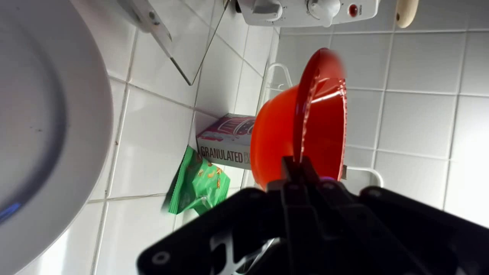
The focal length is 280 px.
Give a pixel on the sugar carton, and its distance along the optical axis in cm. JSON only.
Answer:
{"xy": [225, 149], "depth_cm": 36.5}

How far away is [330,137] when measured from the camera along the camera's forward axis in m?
0.248

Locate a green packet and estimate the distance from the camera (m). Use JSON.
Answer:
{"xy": [202, 183], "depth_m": 0.373}

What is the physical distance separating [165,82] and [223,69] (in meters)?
0.131

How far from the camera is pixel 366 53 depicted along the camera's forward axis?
0.552 m

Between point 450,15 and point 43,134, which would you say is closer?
point 43,134

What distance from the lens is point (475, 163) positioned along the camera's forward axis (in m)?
0.474

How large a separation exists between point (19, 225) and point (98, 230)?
0.286 feet

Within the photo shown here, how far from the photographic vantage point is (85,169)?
8.25 inches

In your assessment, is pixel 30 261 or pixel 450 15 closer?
pixel 30 261

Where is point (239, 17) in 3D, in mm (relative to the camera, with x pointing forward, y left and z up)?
(444, 11, 194)

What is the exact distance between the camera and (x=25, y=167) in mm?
184

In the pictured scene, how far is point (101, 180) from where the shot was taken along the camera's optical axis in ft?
0.833

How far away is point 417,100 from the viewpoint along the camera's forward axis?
20.14 inches

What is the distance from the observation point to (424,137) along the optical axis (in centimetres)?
50.6

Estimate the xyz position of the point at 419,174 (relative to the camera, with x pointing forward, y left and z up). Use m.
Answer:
(0.508, -0.314, -0.062)

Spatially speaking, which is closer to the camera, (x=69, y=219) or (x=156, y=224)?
(x=69, y=219)

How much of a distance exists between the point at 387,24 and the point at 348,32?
7.0cm

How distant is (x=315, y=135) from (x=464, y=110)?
390 millimetres
